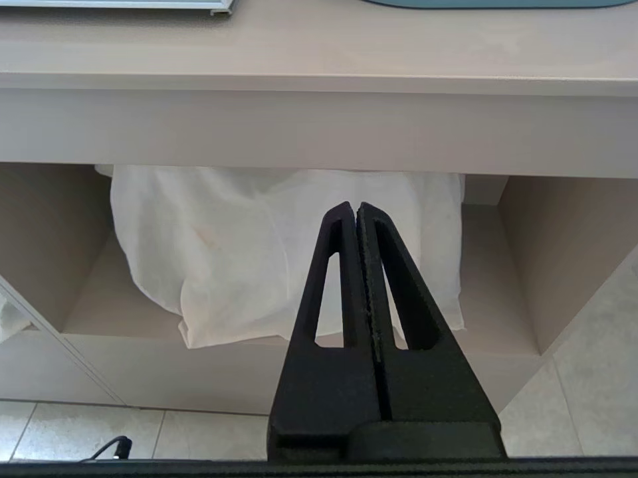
Q: Which is nearer in depth, the surface at 543,128 or the surface at 467,273?
A: Pretty sure it's the surface at 543,128.
Q: Which one is deeper in the image, the surface at 88,144 or the surface at 488,321?
A: The surface at 488,321, it's more distant.
Q: dist the surface at 426,69 to the surface at 467,273? Answer in meters.
A: That's roughly 0.550 m.
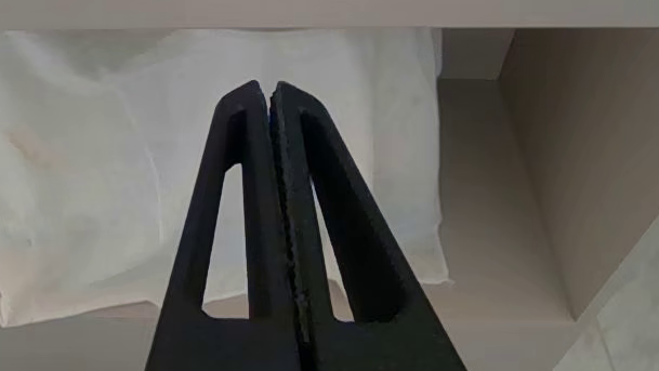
Q: Which is nearer in depth, the surface at 42,277 or the surface at 368,58?
A: Pretty sure it's the surface at 368,58.
Q: Which one is deeper in the image, the surface at 638,294 or the surface at 616,104?
A: The surface at 638,294, it's more distant.
Q: dist the surface at 638,294 to the surface at 616,104? Answer in meters.
A: That's roughly 0.667 m.
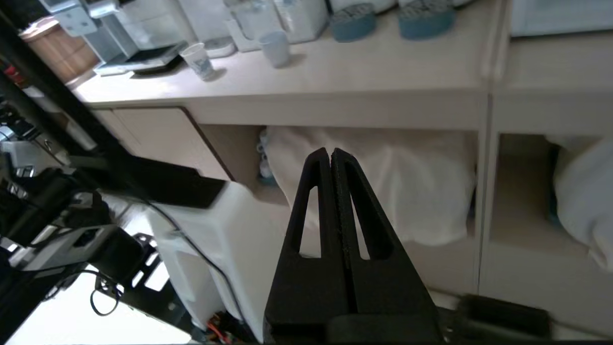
Q: Which is nearer in depth, the surface at 314,49 or the surface at 323,78?
A: Pretty sure it's the surface at 323,78.
Q: dist the surface at 169,114 to the surface at 560,313? Answer in meters.
A: That's roughly 1.348 m.
